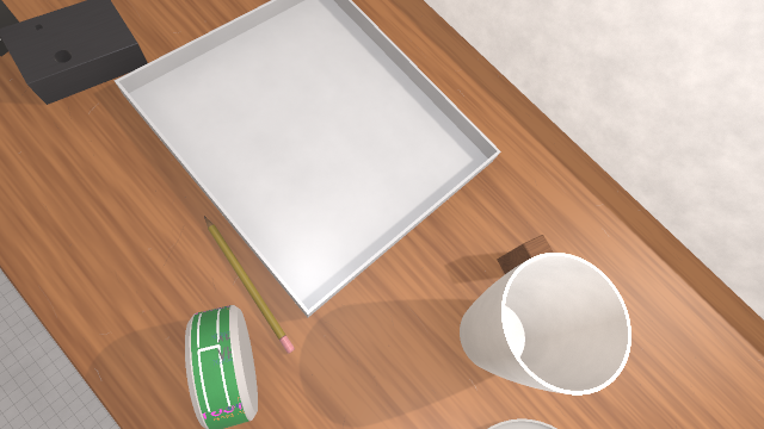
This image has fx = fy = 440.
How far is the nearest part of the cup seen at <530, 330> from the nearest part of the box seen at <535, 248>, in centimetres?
about 1.8 centimetres
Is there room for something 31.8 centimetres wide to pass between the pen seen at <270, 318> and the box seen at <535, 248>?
no
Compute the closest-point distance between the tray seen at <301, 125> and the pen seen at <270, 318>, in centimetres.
about 1.1 centimetres
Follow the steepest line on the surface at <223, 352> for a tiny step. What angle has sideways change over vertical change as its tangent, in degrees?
about 82°
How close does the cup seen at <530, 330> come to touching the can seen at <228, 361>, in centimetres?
about 17.0 centimetres
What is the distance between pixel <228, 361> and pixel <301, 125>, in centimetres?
about 24.9 centimetres
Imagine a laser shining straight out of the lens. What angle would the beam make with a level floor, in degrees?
about 68°
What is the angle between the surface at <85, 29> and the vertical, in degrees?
about 90°
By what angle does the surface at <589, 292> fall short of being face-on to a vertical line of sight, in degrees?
about 86°
